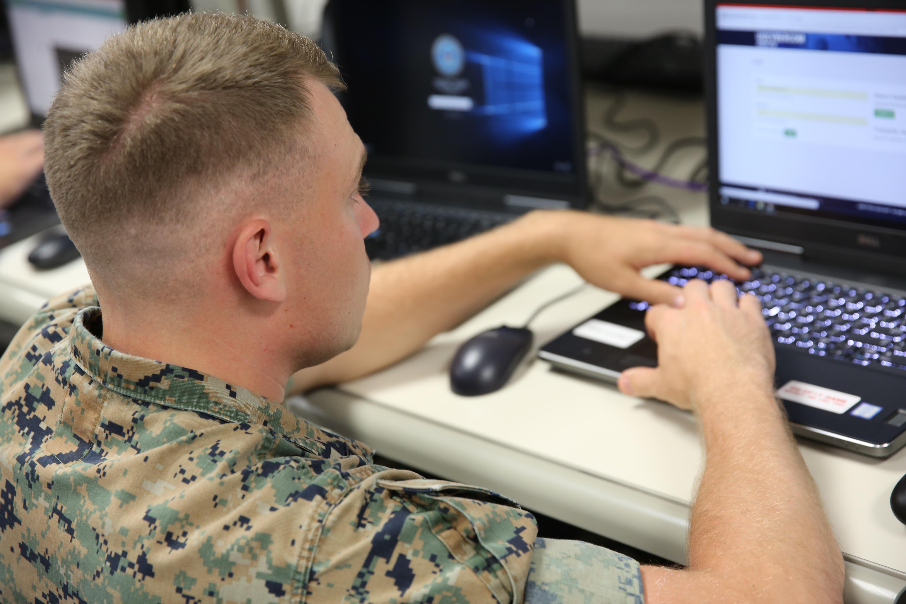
For the black mouse at [488, 360], is its width over 0.077 meters?
[1] Yes
[2] No

[2] No

What's the camera's distance to the black mouse at [488, 360]?
[1] 2.99 meters
[2] 1.90 meters
[3] 1.20 meters

[3] 1.20 meters

